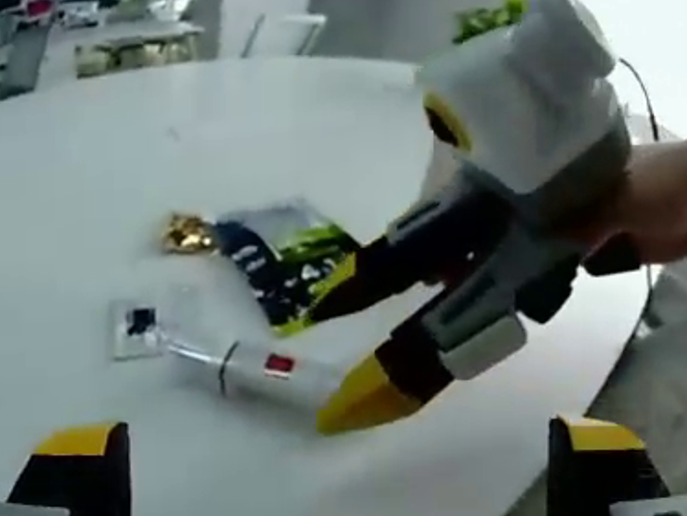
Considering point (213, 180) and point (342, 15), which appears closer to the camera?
point (213, 180)

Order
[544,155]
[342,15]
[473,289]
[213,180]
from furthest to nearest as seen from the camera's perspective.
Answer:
[342,15], [213,180], [473,289], [544,155]

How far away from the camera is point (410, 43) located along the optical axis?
2577mm

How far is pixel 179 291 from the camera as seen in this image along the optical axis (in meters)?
0.28

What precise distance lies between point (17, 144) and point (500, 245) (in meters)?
0.69

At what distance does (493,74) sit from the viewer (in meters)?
0.11

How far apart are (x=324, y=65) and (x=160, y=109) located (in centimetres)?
64.6

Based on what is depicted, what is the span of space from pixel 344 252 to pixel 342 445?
0.18 meters

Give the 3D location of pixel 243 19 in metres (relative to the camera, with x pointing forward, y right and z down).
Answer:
(2.284, -0.680, -1.670)

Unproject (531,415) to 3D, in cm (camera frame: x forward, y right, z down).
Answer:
(23.2, 13.2, 10.9)

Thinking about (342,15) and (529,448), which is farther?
(342,15)

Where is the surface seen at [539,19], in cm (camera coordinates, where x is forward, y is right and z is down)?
(9.6, 6.4, -7.6)

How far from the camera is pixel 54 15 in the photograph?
116.60 inches

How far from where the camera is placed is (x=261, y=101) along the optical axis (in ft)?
2.22

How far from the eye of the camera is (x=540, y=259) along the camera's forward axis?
132 mm

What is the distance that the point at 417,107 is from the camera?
2.656ft

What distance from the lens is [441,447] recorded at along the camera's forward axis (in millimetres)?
208

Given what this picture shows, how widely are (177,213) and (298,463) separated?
10.32 inches

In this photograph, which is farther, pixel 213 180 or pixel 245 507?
pixel 213 180

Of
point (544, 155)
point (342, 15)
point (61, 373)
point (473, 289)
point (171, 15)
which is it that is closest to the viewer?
point (544, 155)

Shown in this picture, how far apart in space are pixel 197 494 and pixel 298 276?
18.3 centimetres

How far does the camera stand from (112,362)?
0.703 feet

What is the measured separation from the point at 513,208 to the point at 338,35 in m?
3.41
